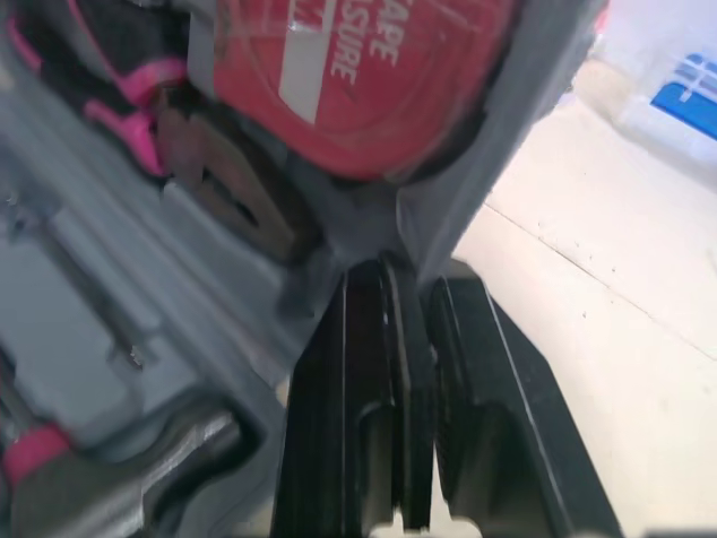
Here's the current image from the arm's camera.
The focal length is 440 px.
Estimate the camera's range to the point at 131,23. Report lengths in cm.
10.5 cm
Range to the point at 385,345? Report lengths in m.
0.064 m
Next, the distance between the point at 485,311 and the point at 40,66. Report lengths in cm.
15.5 cm
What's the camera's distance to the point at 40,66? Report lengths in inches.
5.4 in
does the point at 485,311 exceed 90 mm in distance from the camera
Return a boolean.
False
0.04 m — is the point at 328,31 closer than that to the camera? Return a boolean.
False
